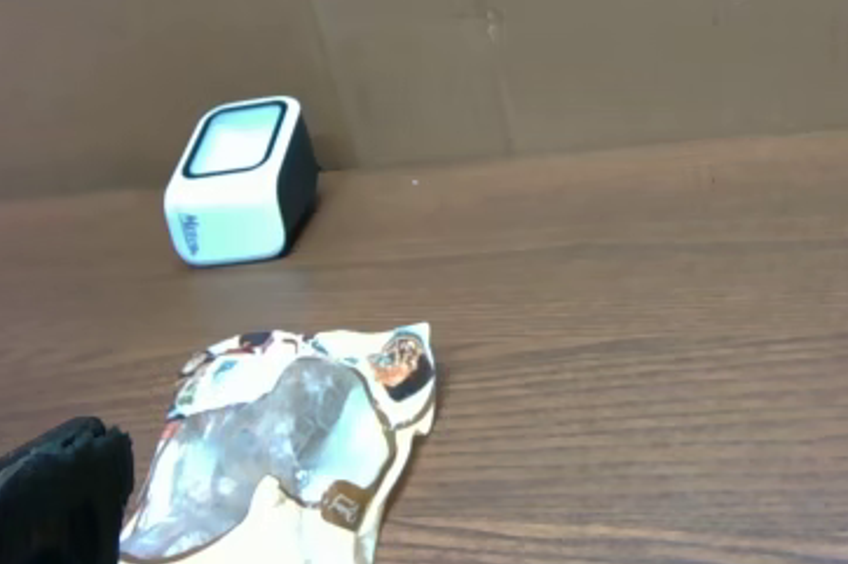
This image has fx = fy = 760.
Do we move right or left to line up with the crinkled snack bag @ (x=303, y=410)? Left, that's it.
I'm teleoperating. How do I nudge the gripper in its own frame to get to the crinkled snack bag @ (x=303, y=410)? Go 4.0 inches left, 6.8 inches down and 8.1 inches forward.
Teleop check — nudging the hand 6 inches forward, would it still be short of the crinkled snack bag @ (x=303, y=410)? Yep.
